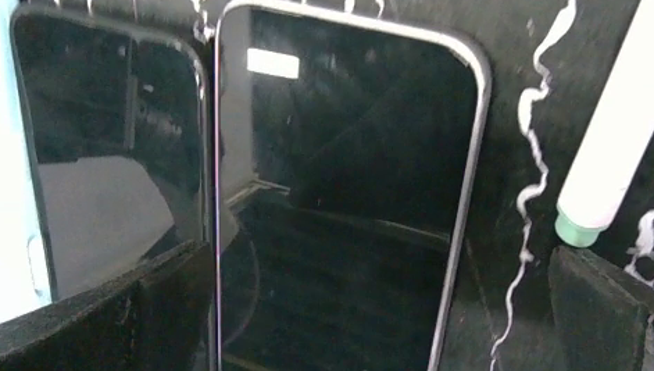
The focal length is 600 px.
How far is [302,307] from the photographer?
7.16 inches

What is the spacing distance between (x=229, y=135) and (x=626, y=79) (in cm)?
10.4

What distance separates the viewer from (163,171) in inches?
7.39

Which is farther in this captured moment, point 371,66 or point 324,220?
point 324,220

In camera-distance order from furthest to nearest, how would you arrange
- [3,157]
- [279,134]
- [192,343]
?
[3,157], [279,134], [192,343]

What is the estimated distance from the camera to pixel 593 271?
0.11 m

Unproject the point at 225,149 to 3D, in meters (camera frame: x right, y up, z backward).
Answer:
(-0.028, 0.010, -0.174)

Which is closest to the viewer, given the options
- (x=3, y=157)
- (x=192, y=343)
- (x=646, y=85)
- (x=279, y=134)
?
(x=646, y=85)

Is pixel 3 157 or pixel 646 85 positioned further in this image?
pixel 3 157

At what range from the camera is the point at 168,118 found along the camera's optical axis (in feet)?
0.59

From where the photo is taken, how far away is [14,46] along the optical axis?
19.7cm

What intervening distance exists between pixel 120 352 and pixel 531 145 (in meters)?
0.10

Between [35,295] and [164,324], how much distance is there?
13.7 cm

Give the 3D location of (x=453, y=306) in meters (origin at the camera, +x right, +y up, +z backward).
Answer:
(0.036, -0.034, -0.165)

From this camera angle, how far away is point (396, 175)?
0.15m

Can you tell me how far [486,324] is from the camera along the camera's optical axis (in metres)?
0.16

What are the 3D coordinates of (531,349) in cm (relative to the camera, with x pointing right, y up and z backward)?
(5.6, -4.5, -15.9)

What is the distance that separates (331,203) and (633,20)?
0.09 meters

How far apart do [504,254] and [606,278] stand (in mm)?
44

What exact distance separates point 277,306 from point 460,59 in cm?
9.5

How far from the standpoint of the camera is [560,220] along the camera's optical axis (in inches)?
5.44

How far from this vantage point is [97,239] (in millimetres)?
212

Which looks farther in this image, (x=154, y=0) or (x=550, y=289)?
(x=154, y=0)
